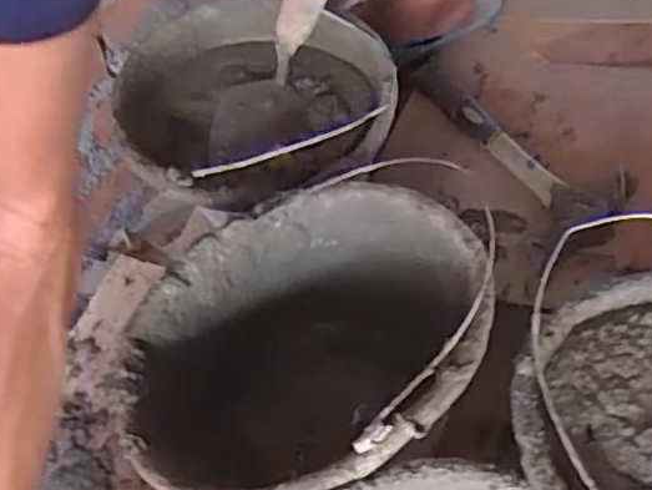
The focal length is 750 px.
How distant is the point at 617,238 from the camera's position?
60.8cm

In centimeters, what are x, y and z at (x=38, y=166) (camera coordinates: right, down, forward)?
(-10.9, -3.1, 30.3)

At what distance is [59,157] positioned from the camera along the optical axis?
12.32 inches

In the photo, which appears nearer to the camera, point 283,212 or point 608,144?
point 283,212

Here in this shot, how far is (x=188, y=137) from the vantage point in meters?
0.702

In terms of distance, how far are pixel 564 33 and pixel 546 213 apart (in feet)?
0.973

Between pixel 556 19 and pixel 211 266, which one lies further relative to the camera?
pixel 556 19

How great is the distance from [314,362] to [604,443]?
12.07 inches

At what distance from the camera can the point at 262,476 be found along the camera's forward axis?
0.648 meters

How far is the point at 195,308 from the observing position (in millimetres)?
584

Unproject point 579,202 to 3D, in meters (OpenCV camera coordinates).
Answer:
(0.216, -0.036, 0.622)

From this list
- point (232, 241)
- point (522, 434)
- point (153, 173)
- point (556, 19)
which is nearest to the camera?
point (522, 434)

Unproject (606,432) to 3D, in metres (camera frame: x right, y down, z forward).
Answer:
(0.176, 0.118, 0.461)

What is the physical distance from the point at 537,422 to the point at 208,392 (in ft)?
0.965

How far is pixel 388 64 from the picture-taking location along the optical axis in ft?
2.138

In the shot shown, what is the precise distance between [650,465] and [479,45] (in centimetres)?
54.4

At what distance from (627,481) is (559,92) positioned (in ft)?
1.439

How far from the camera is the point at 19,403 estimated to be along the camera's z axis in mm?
345

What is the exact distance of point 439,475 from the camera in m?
0.454

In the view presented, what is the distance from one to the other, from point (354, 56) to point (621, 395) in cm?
38.7

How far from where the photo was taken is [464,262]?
0.542 metres

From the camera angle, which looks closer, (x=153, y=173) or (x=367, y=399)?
(x=153, y=173)

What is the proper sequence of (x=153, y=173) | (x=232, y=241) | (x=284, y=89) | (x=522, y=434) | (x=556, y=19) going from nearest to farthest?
(x=522, y=434) < (x=232, y=241) < (x=153, y=173) < (x=284, y=89) < (x=556, y=19)
